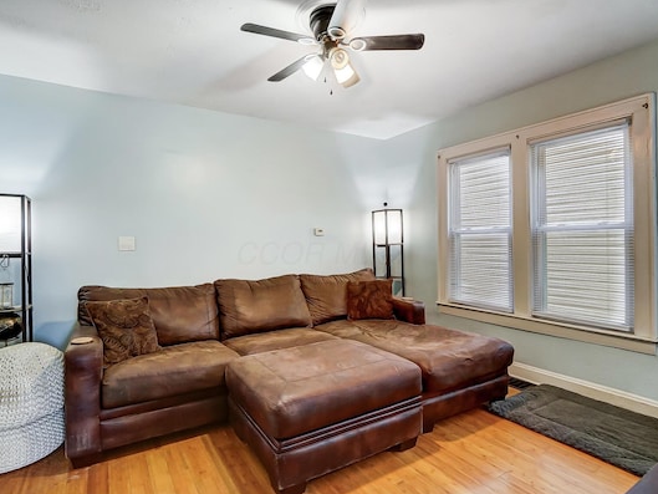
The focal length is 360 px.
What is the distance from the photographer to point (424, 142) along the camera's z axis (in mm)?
4060

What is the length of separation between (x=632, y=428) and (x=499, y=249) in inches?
63.6

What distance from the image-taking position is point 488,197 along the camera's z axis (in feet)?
11.6

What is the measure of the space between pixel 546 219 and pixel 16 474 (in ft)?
13.0

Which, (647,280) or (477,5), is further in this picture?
(647,280)

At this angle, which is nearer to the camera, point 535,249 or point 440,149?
point 535,249

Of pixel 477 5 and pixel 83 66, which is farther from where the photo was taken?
pixel 83 66

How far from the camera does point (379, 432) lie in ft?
6.33

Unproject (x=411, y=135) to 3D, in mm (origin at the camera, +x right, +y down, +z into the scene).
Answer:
(938, -1290, 4229)

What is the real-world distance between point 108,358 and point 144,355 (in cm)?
21

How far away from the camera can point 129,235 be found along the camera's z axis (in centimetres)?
302

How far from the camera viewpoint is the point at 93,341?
2.04 m

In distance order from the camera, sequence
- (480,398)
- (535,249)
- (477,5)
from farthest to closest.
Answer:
(535,249), (480,398), (477,5)

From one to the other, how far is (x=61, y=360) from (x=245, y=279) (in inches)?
66.2

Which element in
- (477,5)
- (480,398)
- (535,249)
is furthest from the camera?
(535,249)

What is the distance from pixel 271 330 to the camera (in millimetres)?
3056

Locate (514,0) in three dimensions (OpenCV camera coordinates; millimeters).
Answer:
(980, -1308, 1978)

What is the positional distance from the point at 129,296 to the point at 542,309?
11.0 feet

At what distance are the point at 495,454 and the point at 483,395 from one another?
468 millimetres

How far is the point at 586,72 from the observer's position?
9.14 feet

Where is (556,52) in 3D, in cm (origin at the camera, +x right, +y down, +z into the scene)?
(155, -133, 255)

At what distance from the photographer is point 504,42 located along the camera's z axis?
94.2 inches

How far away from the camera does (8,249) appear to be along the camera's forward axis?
2.38 metres
